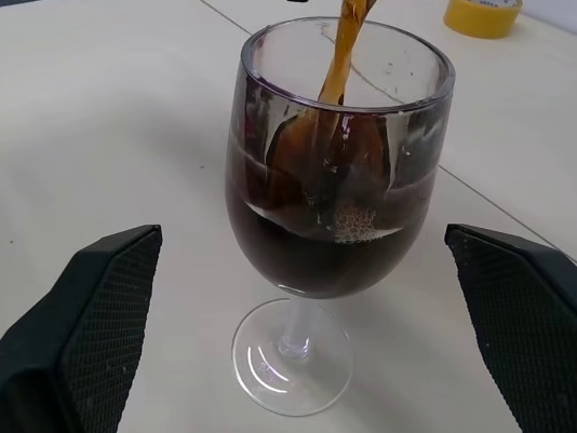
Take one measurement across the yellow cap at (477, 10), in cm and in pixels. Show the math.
Physical span ≈ 8.2 cm
Endpoints: (449, 1), (513, 22)
Span in pixels = √((513 - 449)² + (22 - 1)²) = 67 px
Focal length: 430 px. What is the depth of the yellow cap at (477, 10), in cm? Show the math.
Distance = focal length · physical span / span in pixels = 430 · 8.2 / 67 = 52.6 cm
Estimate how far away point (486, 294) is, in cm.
8.6
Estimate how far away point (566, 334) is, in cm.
6.4
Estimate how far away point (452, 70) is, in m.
0.121
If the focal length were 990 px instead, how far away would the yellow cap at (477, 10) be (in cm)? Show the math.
Distance = focal length · physical span / span in pixels = 990 · 8.2 / 67 = 121.2 cm
